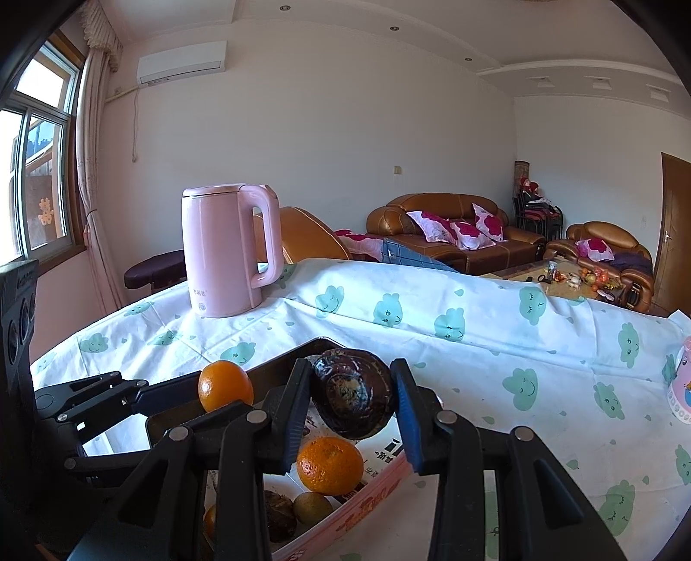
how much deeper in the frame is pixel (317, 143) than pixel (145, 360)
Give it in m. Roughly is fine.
1.8 meters farther.

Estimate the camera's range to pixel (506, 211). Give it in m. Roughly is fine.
3.4 meters or so.

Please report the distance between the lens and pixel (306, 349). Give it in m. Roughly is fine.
Roughly 0.3 meters.

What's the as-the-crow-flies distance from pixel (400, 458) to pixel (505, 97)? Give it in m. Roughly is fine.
Just about 4.9 meters.

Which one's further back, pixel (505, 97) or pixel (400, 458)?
Probably pixel (505, 97).

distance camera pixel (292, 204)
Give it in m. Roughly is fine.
Close to 2.2 meters.

